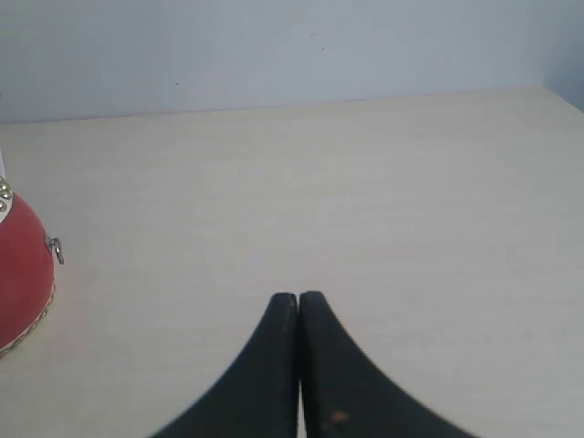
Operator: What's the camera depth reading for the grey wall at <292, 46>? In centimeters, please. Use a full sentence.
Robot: The camera's distance to the grey wall at <292, 46> comes out to 60.6 centimeters.
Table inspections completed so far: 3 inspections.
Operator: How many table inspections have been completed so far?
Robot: 3 inspections
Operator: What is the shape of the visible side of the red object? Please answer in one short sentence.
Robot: The visible side of the red object is rounded.
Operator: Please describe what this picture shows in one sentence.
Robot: The picture shows a pale, mostly empty tabletop in front of a plain light wall, with part of a rounded red object at the left edge and a dark, pointed gripper at the bottom.
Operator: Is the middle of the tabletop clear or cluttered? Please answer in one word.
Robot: Clear
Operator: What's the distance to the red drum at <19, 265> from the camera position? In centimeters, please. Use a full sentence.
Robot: Relative to the camera, the red drum at <19, 265> sits at a depth of 29.6 centimeters.
